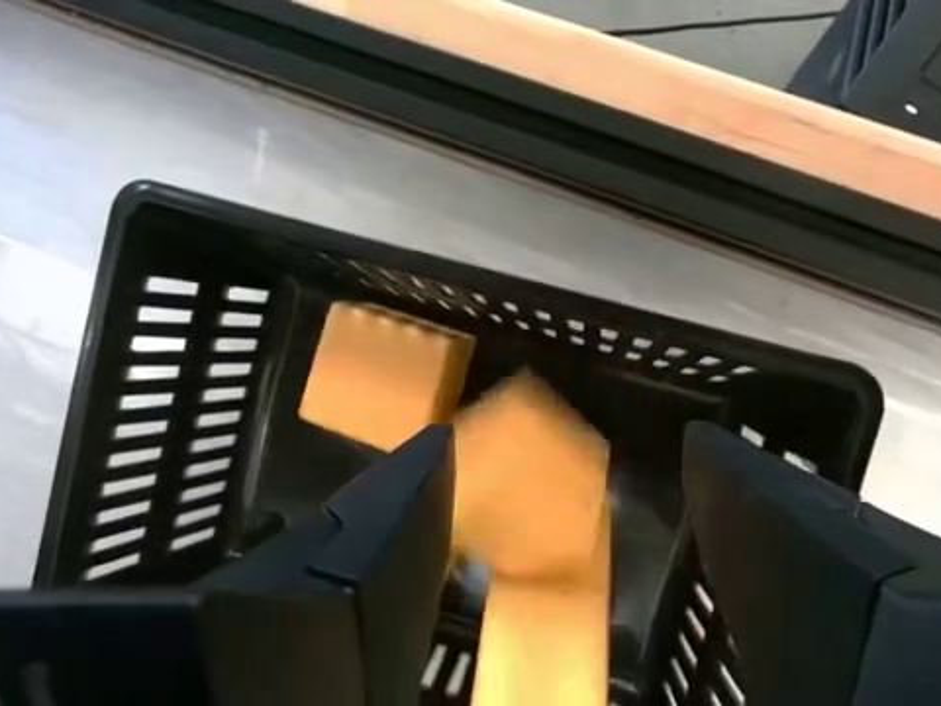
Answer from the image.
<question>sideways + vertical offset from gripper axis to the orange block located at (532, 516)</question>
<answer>Left: 0.009m, down: 0.028m</answer>
